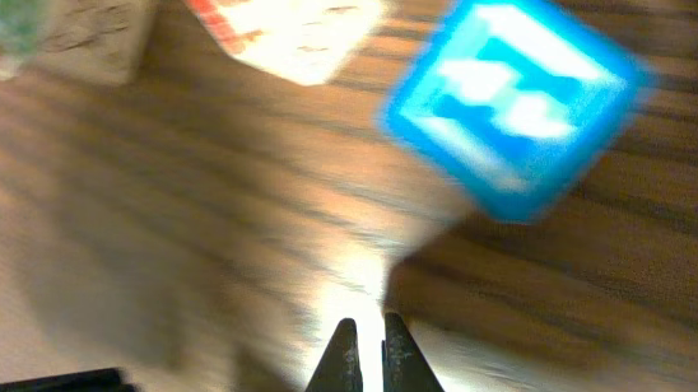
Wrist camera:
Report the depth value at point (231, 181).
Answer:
About 0.124 metres.
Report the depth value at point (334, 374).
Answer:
About 0.069 metres.
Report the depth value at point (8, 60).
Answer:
About 0.150 metres.
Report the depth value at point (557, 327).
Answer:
About 0.092 metres.
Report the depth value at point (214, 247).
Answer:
About 0.128 metres.
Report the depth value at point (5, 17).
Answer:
About 0.111 metres.
